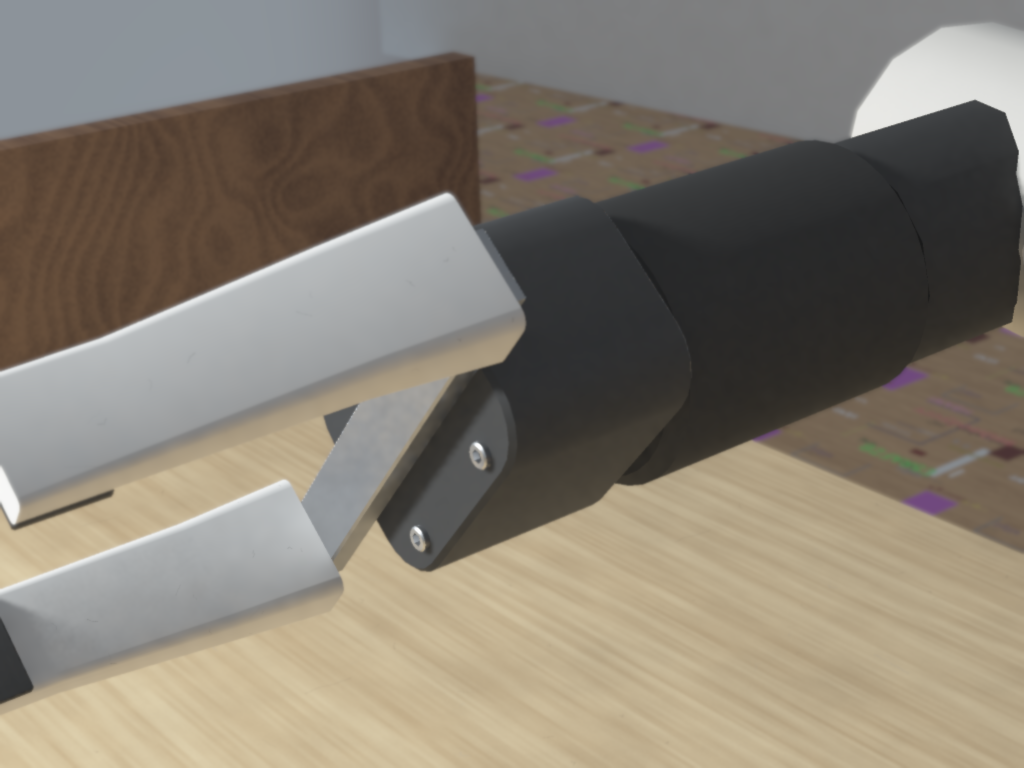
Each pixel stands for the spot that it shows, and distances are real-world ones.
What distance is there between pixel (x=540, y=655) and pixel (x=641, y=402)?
~43.1 cm
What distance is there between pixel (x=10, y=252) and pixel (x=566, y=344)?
~64.8 cm
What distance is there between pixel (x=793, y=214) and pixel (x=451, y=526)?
~9.3 cm
